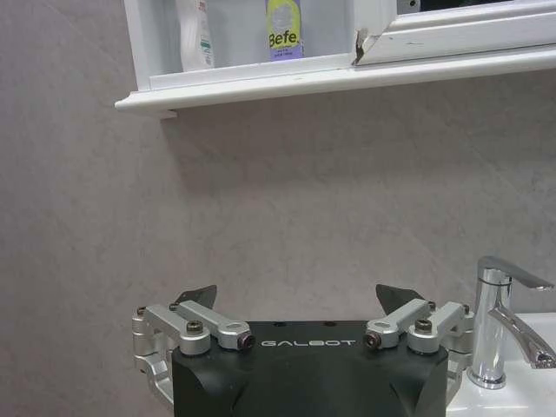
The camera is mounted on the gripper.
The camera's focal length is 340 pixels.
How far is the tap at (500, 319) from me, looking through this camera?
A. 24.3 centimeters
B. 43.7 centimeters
B. 43.7 centimeters
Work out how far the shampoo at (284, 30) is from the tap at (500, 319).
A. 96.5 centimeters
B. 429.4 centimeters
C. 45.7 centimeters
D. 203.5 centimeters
C. 45.7 centimeters
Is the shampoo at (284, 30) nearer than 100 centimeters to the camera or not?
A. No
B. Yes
B. Yes
